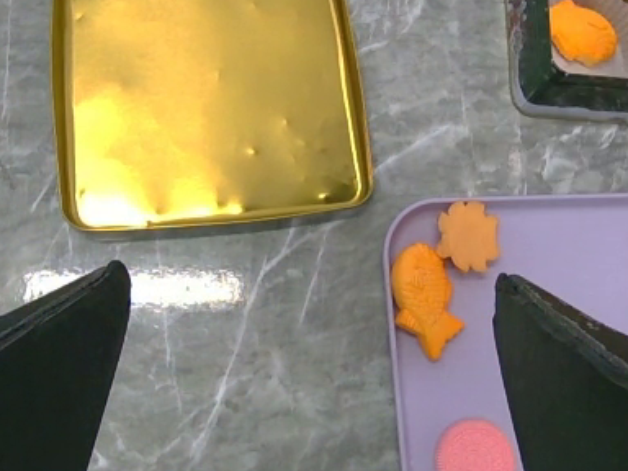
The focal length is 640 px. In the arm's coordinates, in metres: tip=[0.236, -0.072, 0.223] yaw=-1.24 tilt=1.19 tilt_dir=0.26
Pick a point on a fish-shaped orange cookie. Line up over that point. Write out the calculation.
Fish-shaped orange cookie: at (422, 287)
Spot straight below the gripper: (258, 356)
Gap right in the image ≈ 0.087 m
Gap up in the image ≈ 0.038 m
Image right, in the arm's axes = (cos(yaw), sin(yaw)) = (cos(-1.24), sin(-1.24)) = (0.325, -0.946)
Image up, in the arm's axes = (-sin(yaw), cos(yaw)) = (0.946, 0.325)
Move = gap right * image right + gap up * image up = 0.087 * (0.325, -0.946) + 0.038 * (0.946, 0.325) = (0.064, -0.070) m
Goal = tip + move = (0.236, -0.072) + (0.064, -0.070) = (0.300, -0.142) m
Length of the move = sqrt(0.064^2 + (-0.070)^2) = 0.095 m
Lined up before moving (within 0.02 m)? 0.095 >= 0.02, so no
